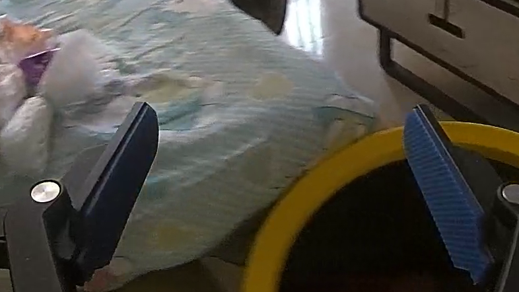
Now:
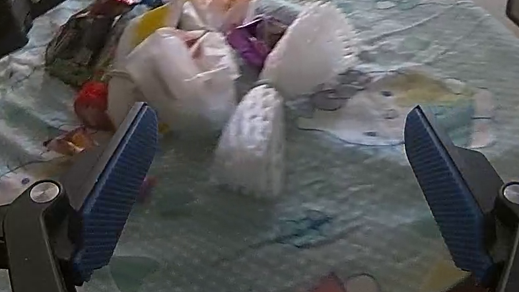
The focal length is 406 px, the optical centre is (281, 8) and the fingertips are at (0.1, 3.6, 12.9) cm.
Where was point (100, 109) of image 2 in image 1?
out of view
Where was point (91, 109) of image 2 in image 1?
out of view
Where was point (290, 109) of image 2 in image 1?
[63, 115]
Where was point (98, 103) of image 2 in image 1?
out of view
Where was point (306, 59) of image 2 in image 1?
[68, 77]
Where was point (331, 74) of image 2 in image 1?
[94, 86]
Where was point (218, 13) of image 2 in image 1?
[19, 51]
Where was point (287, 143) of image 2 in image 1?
[52, 138]
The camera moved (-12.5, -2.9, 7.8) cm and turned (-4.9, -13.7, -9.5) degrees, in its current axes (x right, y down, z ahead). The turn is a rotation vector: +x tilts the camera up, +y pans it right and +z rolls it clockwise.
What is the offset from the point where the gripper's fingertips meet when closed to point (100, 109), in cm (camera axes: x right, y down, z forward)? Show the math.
Match in image 1: out of view, so can't triangulate
Depth ≈ 26.3 cm
Right of the camera ≈ -12.9 cm
Down from the camera ≈ 7.3 cm
Offset = (right, down, depth) - fingertips = (-12.9, 7.3, 26.3) - (0.1, 3.6, 12.9) = (-13.0, 3.7, 13.4) cm
Would the fingertips close on that exact spot? no
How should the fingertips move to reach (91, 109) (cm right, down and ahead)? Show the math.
Match in image 1: out of view, so can't triangulate
Depth ≈ 26.5 cm
Right of the camera ≈ -13.8 cm
Down from the camera ≈ 7.3 cm
Offset = (right, down, depth) - fingertips = (-13.8, 7.3, 26.5) - (0.1, 3.6, 12.9) = (-13.9, 3.7, 13.6) cm
Would the fingertips close on that exact spot? no
